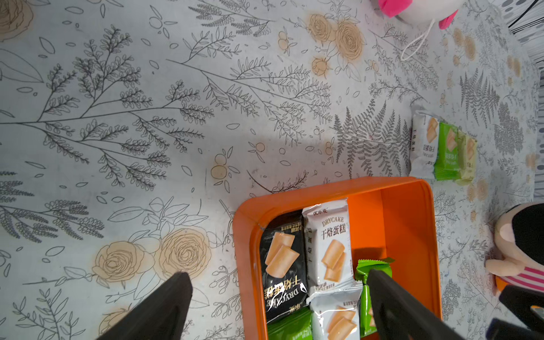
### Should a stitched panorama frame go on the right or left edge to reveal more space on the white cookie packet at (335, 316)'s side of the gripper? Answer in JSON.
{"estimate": "right"}

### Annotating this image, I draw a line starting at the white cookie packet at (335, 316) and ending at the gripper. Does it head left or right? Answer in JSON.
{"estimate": "left"}

